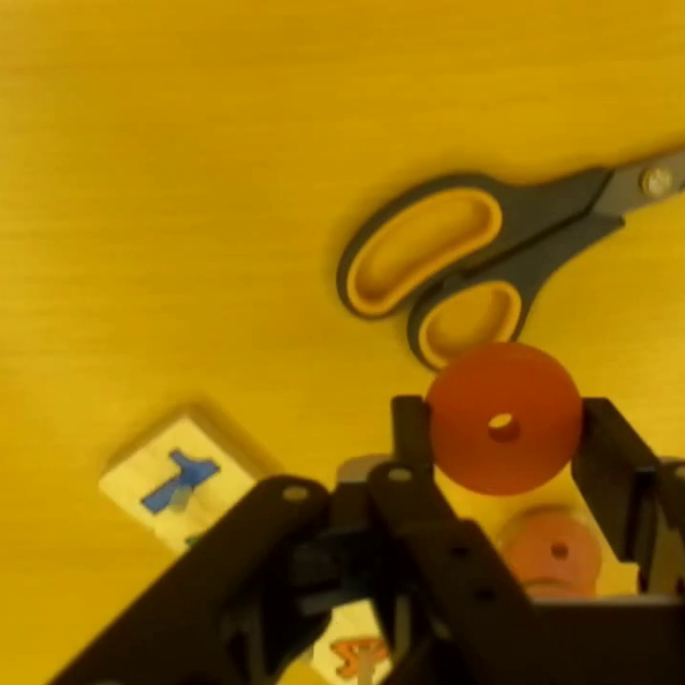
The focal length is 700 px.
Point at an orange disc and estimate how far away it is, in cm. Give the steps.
Position in the image: (502, 401)
Endpoints: (497, 343), (513, 494)
Size in the image = sqrt((513 - 497)**2 + (494 - 343)**2) = 152 px
Real size ~ 3.6 cm
Distance = focal length * real size / size in the image = 700 * 3.6 / 152 = 16.6 cm
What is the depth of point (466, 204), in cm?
24.8
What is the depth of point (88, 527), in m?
0.314
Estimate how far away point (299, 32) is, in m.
0.226
